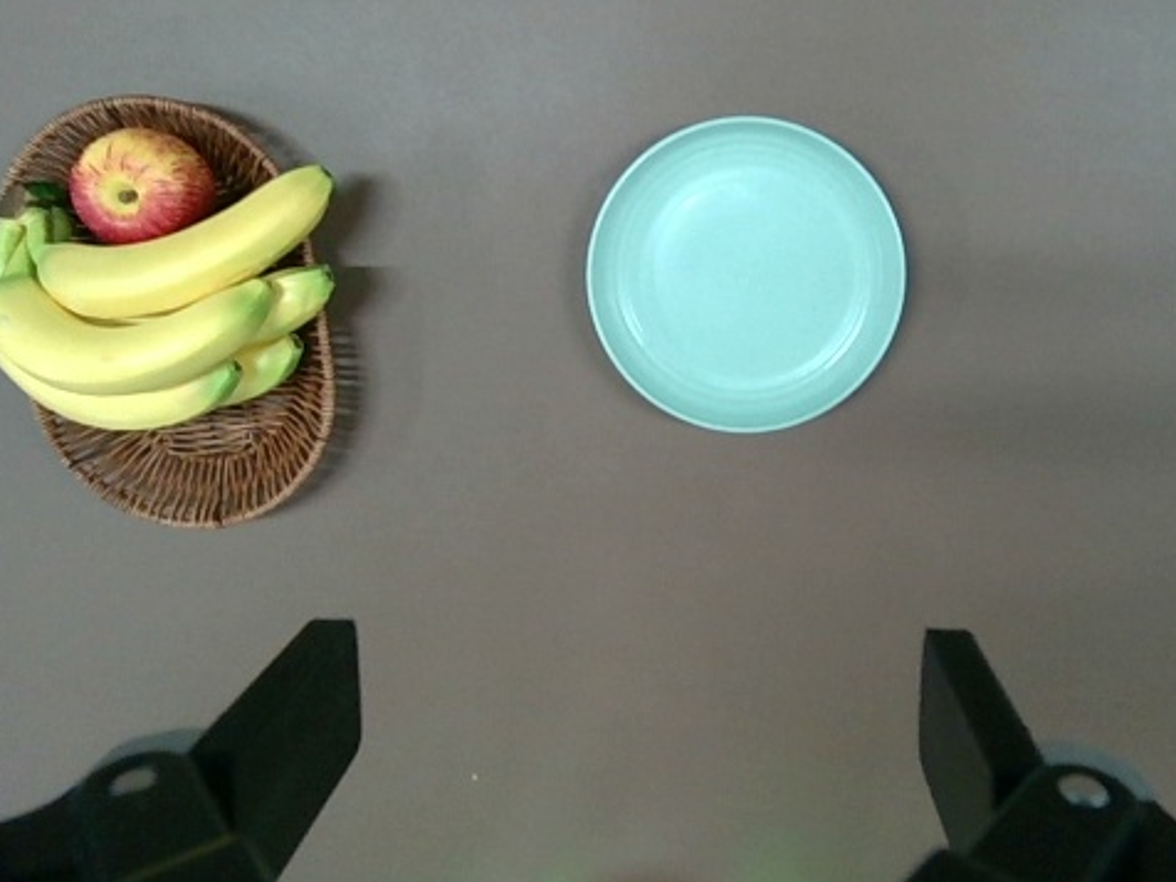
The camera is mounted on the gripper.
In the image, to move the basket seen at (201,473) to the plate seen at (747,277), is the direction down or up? up
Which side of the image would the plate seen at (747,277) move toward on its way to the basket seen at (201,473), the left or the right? left
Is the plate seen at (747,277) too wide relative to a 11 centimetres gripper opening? yes
